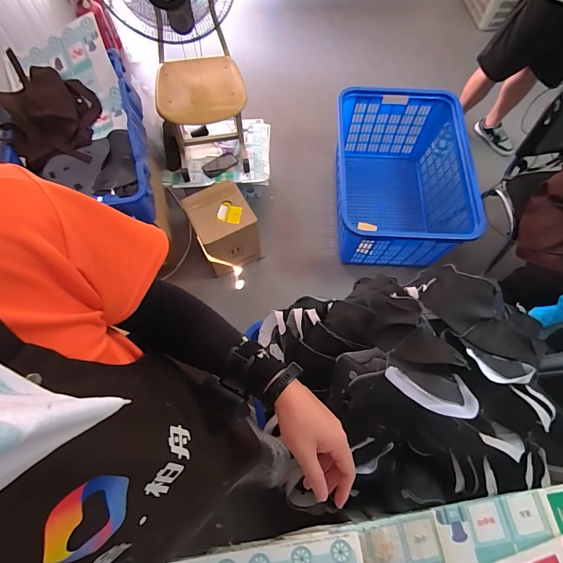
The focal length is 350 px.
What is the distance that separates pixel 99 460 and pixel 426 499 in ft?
2.42

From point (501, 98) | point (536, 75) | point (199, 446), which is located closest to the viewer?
point (199, 446)

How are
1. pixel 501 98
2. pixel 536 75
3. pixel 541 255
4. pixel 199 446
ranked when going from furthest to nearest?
pixel 501 98, pixel 536 75, pixel 541 255, pixel 199 446

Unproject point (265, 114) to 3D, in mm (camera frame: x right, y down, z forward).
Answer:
(-99, -1041, 2160)

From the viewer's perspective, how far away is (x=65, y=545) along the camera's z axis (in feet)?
0.90

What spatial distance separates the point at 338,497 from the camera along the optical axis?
434 millimetres

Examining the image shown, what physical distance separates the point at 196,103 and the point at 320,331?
1013 mm

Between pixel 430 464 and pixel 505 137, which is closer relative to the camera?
pixel 430 464

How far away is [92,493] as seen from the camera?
0.956 feet

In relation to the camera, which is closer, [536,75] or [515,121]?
[536,75]

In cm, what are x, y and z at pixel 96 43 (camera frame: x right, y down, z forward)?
(-63.8, -82.3, 119.4)

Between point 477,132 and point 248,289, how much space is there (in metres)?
1.68

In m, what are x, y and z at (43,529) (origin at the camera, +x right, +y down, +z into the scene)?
(-0.178, 0.185, 0.258)

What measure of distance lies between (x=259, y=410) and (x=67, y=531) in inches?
33.68

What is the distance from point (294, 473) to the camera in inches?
39.57

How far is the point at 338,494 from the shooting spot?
1.432 ft

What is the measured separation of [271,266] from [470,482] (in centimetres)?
121.6

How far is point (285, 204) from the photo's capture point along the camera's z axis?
1.90 metres

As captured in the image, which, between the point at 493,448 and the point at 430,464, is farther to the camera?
the point at 430,464

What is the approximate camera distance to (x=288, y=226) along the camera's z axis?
185.4 cm

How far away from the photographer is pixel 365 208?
6.260 ft

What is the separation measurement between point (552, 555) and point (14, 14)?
97.24 inches

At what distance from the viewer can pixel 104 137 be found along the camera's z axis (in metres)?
1.19
